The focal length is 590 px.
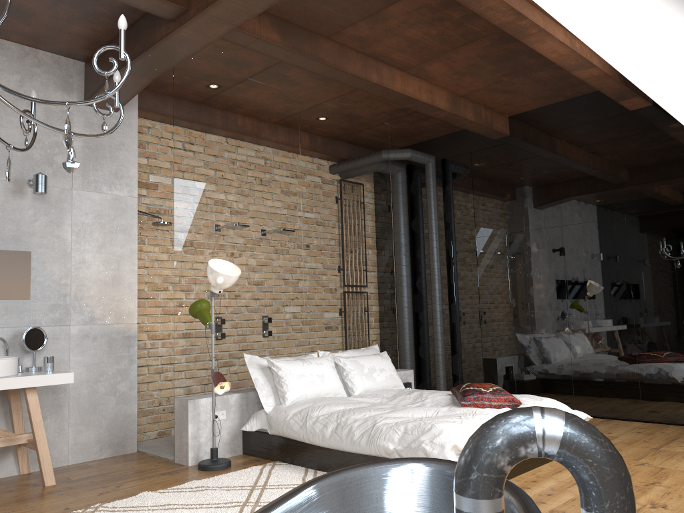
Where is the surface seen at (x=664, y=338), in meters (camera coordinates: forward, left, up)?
(5.63, -3.06, -0.78)

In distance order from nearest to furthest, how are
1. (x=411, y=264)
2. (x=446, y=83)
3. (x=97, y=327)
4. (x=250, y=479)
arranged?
(x=250, y=479), (x=97, y=327), (x=446, y=83), (x=411, y=264)

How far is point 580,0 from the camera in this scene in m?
1.14

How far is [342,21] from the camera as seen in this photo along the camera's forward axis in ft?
15.0

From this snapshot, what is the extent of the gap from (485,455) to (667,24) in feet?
2.78

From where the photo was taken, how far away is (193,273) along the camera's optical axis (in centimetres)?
496

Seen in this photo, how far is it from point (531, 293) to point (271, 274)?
297cm

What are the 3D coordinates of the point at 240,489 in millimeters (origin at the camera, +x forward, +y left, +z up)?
(3834, 659, -1507)

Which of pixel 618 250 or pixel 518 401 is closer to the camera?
pixel 518 401

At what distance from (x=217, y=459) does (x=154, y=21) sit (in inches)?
129

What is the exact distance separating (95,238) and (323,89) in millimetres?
2595

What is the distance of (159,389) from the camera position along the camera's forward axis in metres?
5.76

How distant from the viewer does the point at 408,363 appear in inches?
294

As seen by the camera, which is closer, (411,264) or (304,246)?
(304,246)

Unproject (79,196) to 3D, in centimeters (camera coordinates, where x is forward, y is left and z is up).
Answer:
(497, 221, 50)

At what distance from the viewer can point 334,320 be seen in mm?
6073

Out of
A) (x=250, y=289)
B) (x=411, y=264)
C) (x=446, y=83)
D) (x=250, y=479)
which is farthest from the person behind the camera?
(x=411, y=264)

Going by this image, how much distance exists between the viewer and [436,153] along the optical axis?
7611 millimetres

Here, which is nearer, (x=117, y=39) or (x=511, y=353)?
(x=117, y=39)

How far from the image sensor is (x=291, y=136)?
590 cm

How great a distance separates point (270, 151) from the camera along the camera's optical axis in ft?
18.6

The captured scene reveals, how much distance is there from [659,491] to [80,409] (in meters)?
4.22

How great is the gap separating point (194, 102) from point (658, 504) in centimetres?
447
